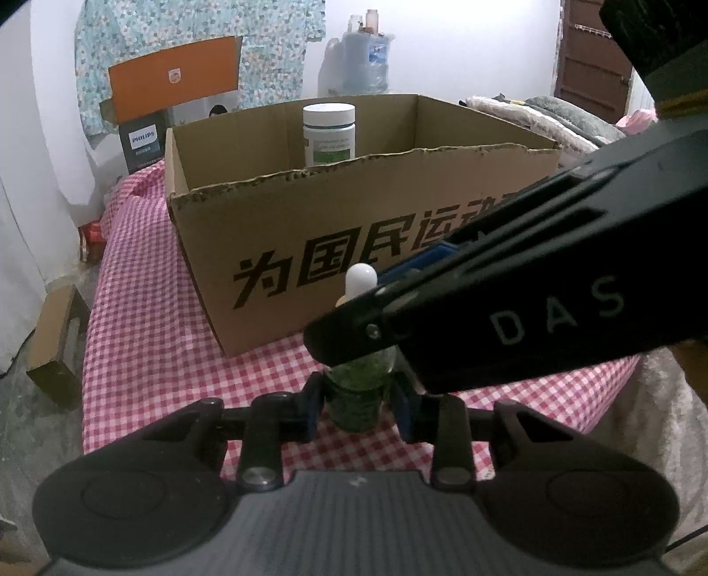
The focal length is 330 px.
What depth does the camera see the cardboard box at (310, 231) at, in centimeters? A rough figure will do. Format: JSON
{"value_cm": 17}
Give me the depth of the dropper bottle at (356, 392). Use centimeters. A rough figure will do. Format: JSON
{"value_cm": 13}
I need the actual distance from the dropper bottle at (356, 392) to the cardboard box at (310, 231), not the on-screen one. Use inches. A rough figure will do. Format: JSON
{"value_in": 3}
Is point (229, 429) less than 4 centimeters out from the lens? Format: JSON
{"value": false}
